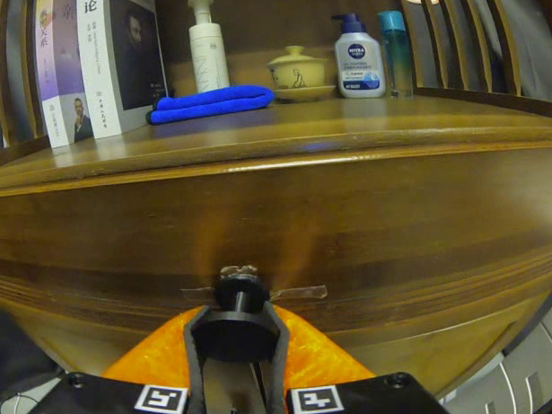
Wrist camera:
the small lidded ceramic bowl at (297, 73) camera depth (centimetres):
31
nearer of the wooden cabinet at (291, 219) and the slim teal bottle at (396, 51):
wooden cabinet
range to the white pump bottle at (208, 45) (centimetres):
30
